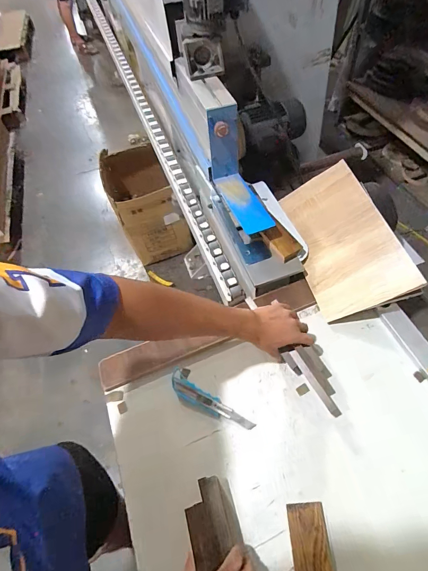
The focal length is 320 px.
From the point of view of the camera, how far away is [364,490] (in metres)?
0.621

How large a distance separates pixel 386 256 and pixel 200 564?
0.667 metres

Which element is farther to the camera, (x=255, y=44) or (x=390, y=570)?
(x=255, y=44)

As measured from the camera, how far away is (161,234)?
5.773 feet

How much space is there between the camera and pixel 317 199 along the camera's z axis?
86.8 centimetres

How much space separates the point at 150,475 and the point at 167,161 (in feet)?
2.893

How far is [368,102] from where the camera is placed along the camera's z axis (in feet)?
6.906

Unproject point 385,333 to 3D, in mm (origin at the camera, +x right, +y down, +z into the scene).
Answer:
(401, 109, 747)

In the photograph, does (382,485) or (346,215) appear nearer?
(382,485)

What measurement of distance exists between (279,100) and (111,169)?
1.214 meters

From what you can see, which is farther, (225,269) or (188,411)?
(225,269)

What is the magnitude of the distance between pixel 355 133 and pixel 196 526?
2.548 meters

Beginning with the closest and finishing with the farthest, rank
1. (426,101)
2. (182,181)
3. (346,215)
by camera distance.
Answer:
1. (346,215)
2. (182,181)
3. (426,101)

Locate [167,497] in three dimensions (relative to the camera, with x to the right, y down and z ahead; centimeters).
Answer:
(-8.5, 39.5, 66.0)

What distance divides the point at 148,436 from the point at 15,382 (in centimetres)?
126.6

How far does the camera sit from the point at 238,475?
0.655 m

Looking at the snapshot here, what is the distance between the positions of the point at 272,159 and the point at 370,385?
30.03 inches

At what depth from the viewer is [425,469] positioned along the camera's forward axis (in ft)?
2.104

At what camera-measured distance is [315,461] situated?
640mm

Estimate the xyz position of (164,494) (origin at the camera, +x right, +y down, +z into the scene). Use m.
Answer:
(-0.091, 0.391, 0.663)

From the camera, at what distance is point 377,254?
73.2cm

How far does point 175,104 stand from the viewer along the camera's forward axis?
136.3 centimetres

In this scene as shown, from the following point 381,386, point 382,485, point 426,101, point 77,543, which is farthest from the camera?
point 426,101
